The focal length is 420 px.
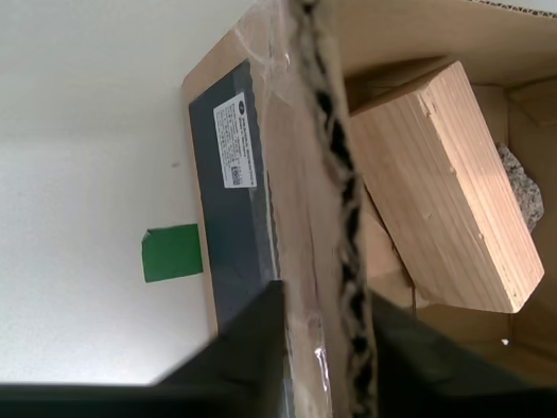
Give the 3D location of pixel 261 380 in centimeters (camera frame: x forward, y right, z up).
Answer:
(6.3, -0.3, -2.7)

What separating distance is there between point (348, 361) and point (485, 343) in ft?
0.920

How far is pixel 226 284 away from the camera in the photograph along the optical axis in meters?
0.179

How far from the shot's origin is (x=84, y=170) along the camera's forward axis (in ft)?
0.620

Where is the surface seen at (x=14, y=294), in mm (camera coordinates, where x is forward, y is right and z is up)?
(178, -116, -38)

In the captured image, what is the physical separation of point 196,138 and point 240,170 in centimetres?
5.2

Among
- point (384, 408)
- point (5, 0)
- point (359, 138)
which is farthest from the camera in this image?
point (359, 138)

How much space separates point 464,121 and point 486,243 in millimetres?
61

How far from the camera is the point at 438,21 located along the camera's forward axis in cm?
15.3

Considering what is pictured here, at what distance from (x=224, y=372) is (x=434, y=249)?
199 millimetres

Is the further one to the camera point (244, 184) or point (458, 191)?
point (458, 191)

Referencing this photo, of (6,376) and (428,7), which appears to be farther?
(6,376)

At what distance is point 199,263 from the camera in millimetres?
214

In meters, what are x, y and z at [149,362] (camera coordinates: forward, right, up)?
(0.204, -0.065, -0.077)

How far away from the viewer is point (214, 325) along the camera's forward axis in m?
0.216

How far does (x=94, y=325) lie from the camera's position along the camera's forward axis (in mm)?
193

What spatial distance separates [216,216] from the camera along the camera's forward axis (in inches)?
7.09

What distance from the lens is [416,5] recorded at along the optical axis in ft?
0.444

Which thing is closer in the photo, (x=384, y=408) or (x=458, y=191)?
(x=384, y=408)

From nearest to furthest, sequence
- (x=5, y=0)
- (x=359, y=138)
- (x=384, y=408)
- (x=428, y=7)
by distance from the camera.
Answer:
1. (x=384, y=408)
2. (x=428, y=7)
3. (x=5, y=0)
4. (x=359, y=138)

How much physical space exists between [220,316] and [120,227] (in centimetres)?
6.4

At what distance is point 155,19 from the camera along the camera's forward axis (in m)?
0.200

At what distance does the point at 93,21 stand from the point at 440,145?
0.168 m
